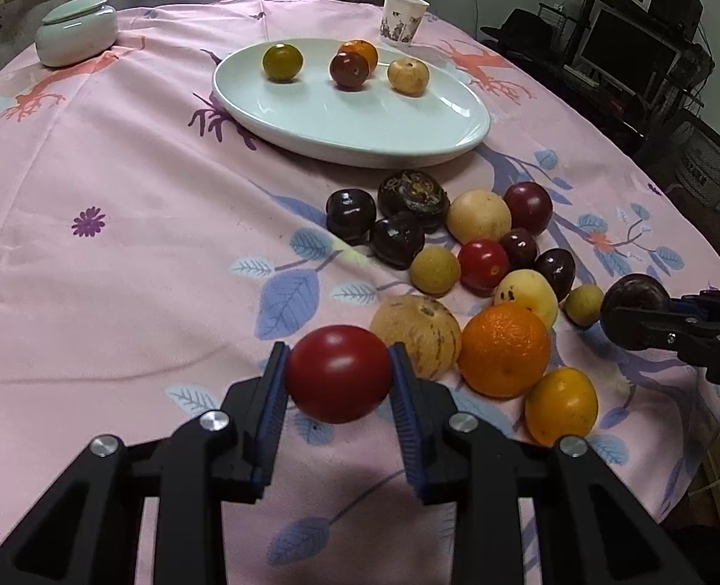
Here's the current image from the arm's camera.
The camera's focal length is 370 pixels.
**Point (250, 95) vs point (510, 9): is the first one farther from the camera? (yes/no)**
No

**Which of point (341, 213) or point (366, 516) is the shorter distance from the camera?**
Point (366, 516)

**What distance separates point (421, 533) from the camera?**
0.121 metres

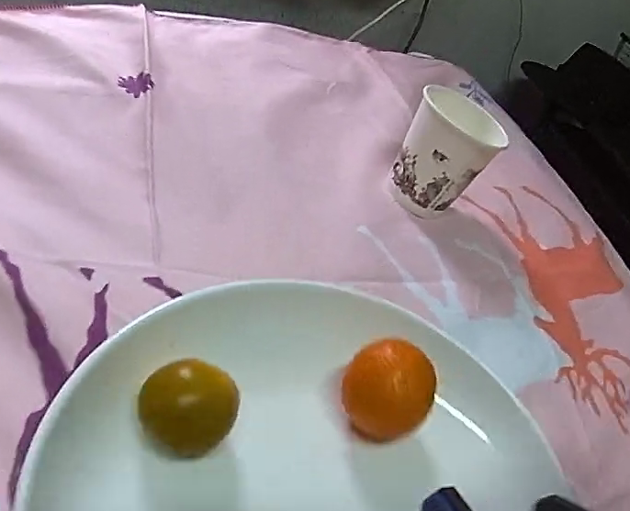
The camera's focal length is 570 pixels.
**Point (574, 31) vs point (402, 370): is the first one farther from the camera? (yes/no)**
Yes

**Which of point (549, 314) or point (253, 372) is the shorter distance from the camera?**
Point (253, 372)

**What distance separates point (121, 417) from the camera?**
0.212 metres

